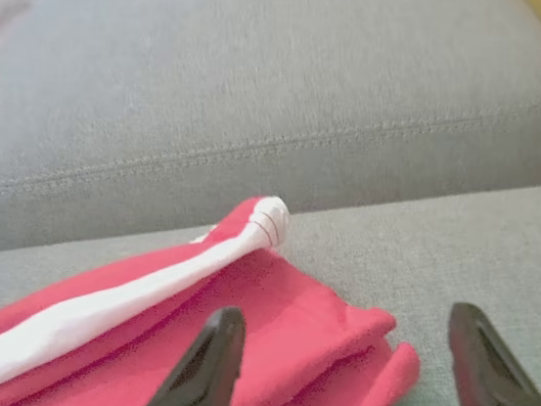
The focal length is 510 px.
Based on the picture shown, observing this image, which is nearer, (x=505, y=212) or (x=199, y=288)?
(x=199, y=288)

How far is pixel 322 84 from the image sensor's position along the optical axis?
39.9cm

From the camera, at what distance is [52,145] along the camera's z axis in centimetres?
41.3

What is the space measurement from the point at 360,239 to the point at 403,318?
0.06m

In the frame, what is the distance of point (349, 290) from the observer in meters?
0.21

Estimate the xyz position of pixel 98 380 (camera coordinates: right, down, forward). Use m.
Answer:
(-0.061, 0.063, 0.181)

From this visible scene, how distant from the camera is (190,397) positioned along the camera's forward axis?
8.3cm

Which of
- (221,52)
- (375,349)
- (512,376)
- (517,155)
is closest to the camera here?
(512,376)

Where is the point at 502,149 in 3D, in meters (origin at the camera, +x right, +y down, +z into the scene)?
(0.176, -0.041, 0.375)

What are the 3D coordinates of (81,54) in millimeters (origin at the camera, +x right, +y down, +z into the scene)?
(-160, -125, 481)

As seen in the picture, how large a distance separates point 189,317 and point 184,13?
0.37m

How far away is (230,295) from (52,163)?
25.7 centimetres

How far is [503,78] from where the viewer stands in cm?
38.7

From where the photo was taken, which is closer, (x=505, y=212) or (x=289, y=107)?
(x=505, y=212)

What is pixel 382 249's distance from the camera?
23.2 cm

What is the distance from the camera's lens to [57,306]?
0.19 meters

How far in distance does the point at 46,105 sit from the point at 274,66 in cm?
18.3

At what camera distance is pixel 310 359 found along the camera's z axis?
0.16 metres

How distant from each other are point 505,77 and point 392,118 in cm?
9.8

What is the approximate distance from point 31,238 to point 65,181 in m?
0.05

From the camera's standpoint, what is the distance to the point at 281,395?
15.5 cm

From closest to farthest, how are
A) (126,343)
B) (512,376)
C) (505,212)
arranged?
(512,376), (126,343), (505,212)

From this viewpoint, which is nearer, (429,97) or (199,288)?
(199,288)
